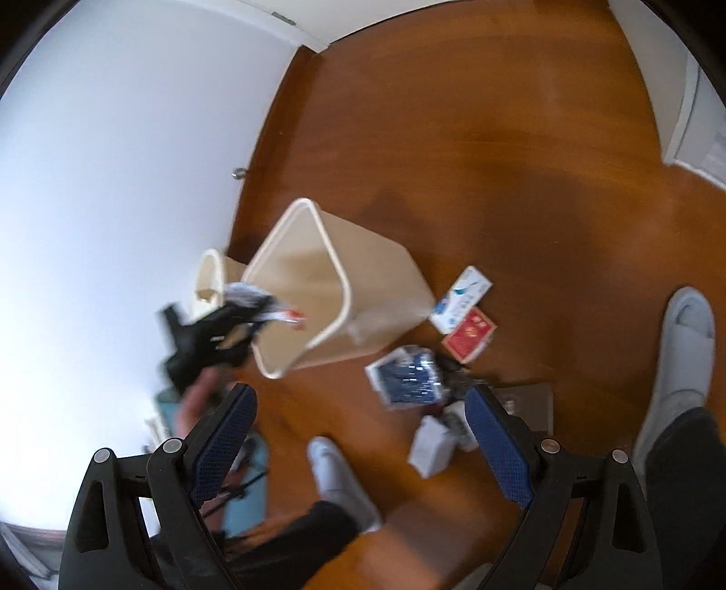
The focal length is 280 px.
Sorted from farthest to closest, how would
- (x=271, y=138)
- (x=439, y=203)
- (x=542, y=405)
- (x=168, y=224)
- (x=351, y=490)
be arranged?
(x=271, y=138) → (x=168, y=224) → (x=351, y=490) → (x=439, y=203) → (x=542, y=405)

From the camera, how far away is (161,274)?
0.835m

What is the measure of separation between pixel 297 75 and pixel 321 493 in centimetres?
153.3

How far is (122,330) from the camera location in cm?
75.7

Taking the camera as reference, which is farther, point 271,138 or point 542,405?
point 271,138

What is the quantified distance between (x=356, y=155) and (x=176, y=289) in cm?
79.6

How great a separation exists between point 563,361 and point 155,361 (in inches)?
50.07

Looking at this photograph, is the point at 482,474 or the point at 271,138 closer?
the point at 482,474

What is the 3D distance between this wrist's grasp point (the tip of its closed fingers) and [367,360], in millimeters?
509

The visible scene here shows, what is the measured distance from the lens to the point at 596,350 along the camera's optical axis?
328 millimetres

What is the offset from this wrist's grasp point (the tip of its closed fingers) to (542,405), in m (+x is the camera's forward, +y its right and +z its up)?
(0.237, 0.294, -0.119)

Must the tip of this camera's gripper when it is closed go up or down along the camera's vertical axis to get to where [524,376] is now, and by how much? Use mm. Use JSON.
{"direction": "down", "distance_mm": 77}

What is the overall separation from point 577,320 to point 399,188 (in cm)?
45.5

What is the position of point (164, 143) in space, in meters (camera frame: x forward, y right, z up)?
(0.670, -0.693, 0.586)

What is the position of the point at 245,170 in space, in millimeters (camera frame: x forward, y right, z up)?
(943, -457, 549)

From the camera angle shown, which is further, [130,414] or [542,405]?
[130,414]

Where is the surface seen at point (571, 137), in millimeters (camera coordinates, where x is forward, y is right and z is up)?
(334, 392, 321)

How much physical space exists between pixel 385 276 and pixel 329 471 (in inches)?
20.27

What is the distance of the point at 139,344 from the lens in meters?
0.822

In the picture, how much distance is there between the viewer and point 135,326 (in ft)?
2.616

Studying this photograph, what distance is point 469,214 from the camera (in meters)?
0.482

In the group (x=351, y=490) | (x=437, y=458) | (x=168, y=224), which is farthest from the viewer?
(x=168, y=224)

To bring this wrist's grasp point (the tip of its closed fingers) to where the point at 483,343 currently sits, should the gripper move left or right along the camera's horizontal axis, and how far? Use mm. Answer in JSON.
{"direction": "right", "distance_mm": 213}

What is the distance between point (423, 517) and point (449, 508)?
7.8cm

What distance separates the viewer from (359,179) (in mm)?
666

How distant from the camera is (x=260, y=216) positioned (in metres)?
0.986

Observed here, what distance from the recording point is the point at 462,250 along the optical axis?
49.3 cm
